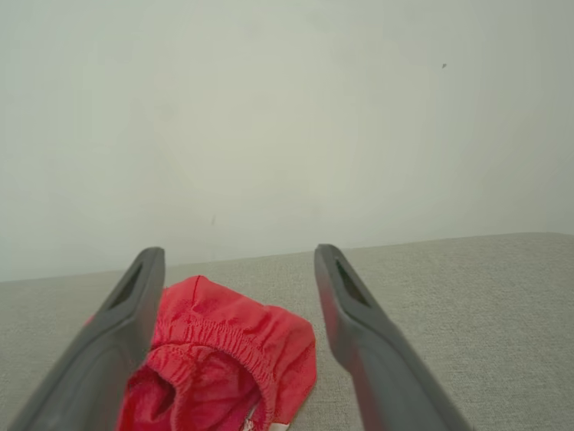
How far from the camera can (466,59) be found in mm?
582

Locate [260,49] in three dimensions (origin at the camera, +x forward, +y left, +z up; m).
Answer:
(0.574, 0.041, 0.253)

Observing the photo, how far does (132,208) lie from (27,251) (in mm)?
248

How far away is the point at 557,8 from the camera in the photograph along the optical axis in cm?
56.2

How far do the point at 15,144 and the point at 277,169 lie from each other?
0.467m

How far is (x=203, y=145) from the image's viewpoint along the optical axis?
0.621 meters

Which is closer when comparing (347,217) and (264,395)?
(264,395)

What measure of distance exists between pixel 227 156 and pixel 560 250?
1.533ft

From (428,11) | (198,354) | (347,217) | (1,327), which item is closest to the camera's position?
(198,354)

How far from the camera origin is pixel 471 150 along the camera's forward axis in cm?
62.6

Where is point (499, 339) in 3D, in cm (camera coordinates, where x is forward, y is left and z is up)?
(30.8, -16.5, -9.7)

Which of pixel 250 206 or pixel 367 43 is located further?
pixel 250 206

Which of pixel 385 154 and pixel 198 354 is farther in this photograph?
pixel 385 154

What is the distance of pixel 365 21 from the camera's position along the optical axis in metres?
0.564

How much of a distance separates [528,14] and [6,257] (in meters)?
0.987

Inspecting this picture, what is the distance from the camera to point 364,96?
0.598 m

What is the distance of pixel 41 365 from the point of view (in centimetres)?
31.5

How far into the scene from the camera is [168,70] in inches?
22.92

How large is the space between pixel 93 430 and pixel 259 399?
18.5cm

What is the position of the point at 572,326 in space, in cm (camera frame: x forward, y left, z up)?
(31.7, -22.8, -8.9)

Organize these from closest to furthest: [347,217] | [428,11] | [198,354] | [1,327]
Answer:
[198,354] → [1,327] → [428,11] → [347,217]

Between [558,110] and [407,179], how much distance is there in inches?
9.55

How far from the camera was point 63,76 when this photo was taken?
583mm
